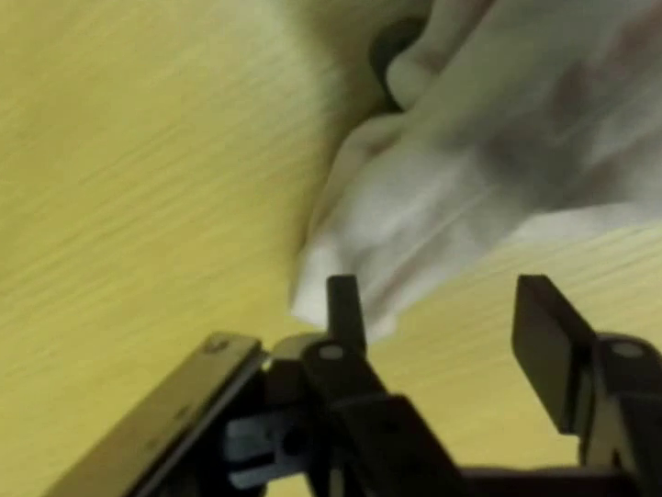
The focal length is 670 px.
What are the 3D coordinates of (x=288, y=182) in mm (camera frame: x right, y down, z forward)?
(-16, -25, 250)

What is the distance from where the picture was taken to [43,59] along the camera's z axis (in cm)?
23.3

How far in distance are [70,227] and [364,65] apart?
13.7cm

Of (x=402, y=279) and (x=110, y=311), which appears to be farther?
(x=110, y=311)

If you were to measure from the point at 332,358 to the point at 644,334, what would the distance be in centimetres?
20.1

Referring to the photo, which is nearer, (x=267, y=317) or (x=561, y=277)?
(x=561, y=277)

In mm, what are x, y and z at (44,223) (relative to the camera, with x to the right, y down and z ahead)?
(-116, -10, 273)

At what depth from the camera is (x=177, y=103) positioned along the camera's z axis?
0.777 feet

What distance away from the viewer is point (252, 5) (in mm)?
215

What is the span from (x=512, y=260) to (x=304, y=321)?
86 mm

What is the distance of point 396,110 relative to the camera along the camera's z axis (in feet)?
0.758

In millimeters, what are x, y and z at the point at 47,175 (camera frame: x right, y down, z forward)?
(-109, -28, 259)

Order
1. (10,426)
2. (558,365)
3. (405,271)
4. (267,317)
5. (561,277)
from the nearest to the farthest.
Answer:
1. (558,365)
2. (405,271)
3. (561,277)
4. (267,317)
5. (10,426)

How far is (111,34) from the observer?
0.225 meters

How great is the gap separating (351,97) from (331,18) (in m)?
0.027

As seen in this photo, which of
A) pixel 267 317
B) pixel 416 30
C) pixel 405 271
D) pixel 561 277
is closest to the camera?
pixel 416 30

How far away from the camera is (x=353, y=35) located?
0.712ft

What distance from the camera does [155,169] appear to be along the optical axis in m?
0.253

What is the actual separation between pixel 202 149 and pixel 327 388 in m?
0.157

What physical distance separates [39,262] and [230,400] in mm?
203

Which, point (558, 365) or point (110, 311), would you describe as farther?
point (110, 311)

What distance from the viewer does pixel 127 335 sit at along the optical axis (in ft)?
0.996

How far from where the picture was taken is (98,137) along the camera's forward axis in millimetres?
248
